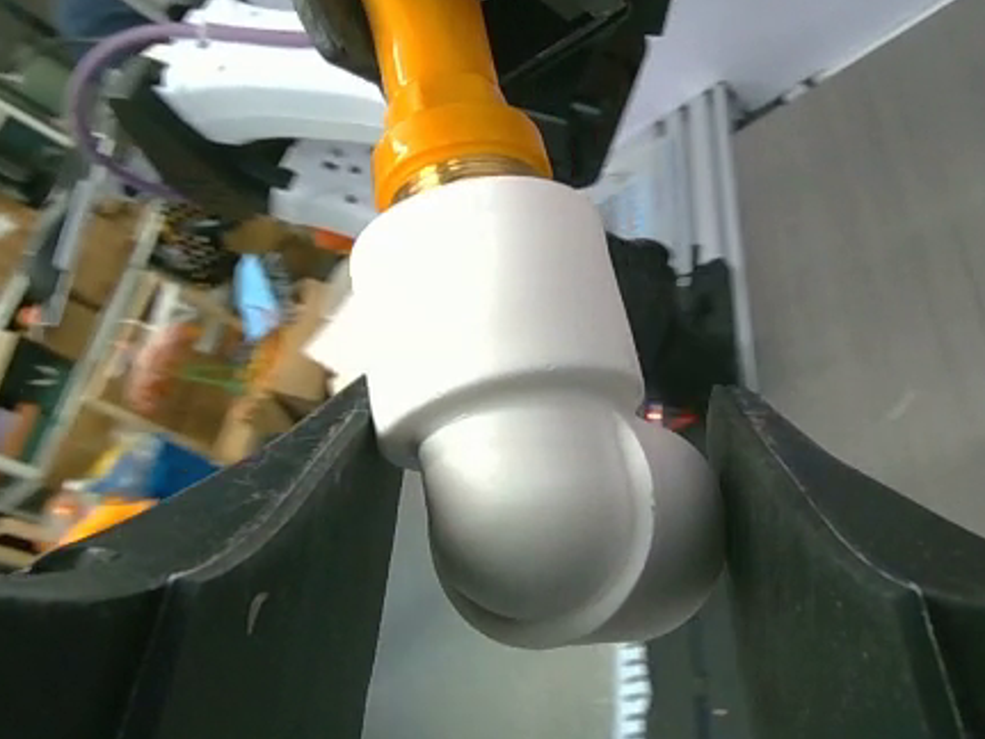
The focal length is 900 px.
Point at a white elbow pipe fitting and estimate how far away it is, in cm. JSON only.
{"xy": [574, 513], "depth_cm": 11.2}
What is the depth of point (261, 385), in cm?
271.4
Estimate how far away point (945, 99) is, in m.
0.63
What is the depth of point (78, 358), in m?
3.26
